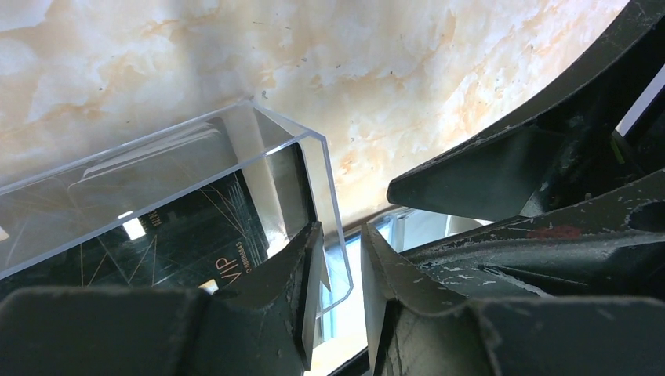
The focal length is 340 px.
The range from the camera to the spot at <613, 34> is 11.9 cm.
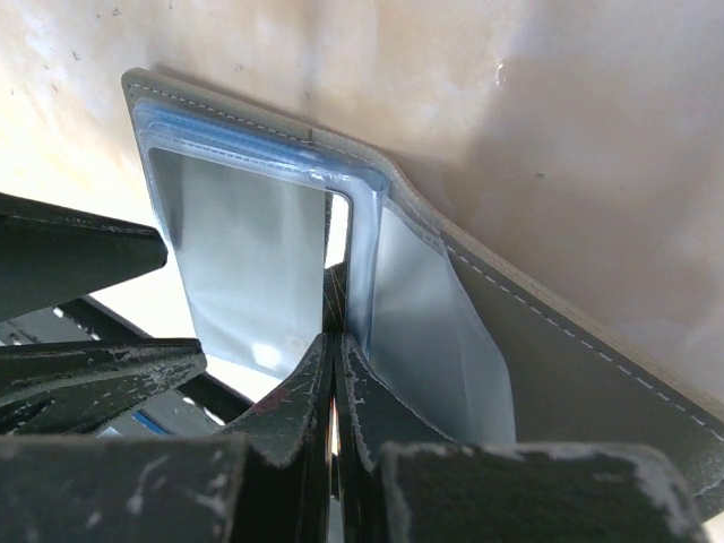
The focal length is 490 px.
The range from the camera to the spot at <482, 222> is 10.4 cm.
